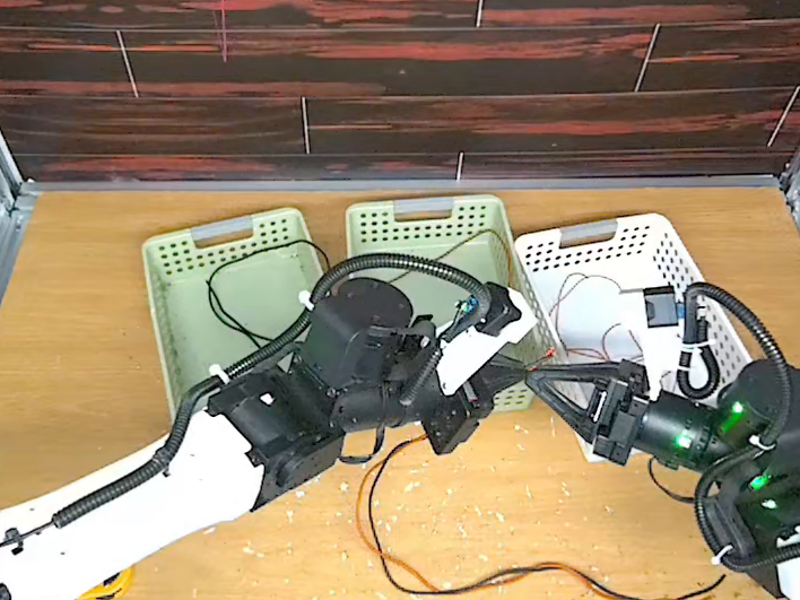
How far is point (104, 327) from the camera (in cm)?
106.7
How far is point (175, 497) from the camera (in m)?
0.506
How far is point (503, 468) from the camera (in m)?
0.949
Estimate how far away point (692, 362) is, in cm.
70.0
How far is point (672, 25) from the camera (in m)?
1.034
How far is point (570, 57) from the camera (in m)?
1.059
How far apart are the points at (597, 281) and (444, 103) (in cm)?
31.5
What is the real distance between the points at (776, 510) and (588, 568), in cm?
28.2
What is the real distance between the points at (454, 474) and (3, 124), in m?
0.787
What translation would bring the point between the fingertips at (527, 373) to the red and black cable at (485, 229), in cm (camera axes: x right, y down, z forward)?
1.7, -14.5, 37.2
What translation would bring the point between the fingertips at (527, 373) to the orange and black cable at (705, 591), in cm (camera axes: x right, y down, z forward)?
20.7, 24.0, 11.1
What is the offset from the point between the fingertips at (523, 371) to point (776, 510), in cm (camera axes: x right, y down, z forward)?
17.7, 9.5, -9.1
